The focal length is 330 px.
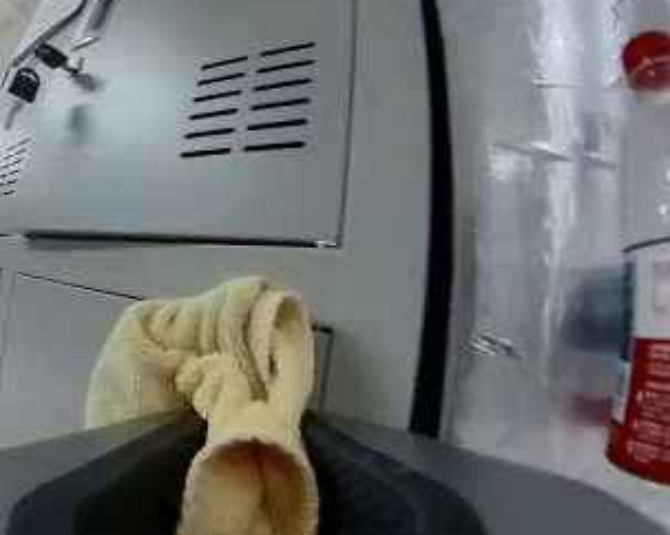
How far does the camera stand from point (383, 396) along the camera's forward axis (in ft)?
0.370

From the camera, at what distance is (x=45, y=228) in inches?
6.64

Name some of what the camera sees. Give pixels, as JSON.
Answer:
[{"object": "yellow cloth", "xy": [215, 458]}]

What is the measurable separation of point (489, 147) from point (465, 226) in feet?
0.168

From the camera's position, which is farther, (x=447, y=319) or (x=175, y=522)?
(x=447, y=319)

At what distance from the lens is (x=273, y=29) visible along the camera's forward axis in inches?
5.85

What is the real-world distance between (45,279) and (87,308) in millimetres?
62

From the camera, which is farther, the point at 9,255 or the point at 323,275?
the point at 9,255

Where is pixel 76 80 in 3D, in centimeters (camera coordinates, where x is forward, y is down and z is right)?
(19.0, -15.2, -20.0)

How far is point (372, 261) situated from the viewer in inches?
4.77

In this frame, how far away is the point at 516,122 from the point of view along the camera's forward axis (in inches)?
7.45

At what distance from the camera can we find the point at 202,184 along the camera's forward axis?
14.4cm

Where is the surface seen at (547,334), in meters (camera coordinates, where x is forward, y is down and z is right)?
(0.170, 0.036, 0.113)

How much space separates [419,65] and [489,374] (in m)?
0.154

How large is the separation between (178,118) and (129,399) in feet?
0.462

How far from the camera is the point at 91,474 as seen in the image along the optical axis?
5.2 centimetres

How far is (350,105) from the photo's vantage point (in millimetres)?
132

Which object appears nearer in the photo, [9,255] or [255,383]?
[255,383]
